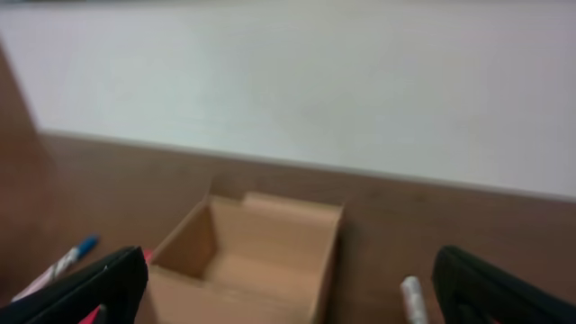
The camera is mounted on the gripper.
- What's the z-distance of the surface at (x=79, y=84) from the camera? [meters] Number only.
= 0.832
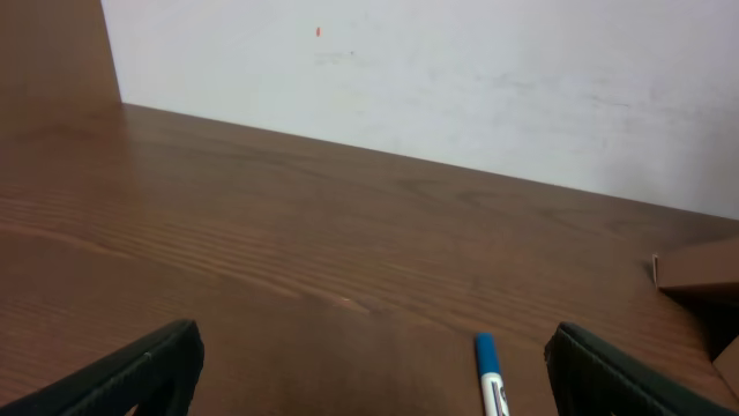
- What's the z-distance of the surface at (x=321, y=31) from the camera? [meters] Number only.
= 0.559
